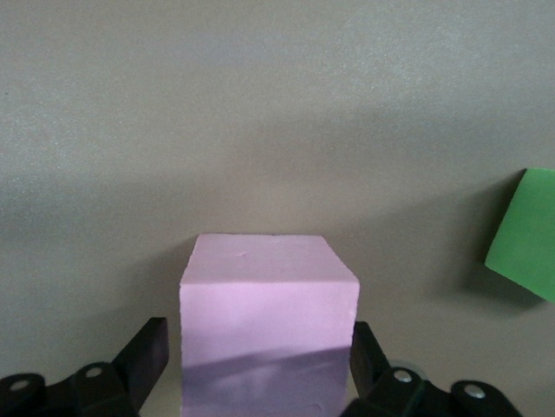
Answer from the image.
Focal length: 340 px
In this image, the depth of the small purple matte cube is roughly 11.5 centimetres.
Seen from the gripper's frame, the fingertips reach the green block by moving 13.6 centimetres right, 4.0 centimetres up and 1.3 centimetres forward.
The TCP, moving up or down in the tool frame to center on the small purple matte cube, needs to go 3.6 centimetres up.
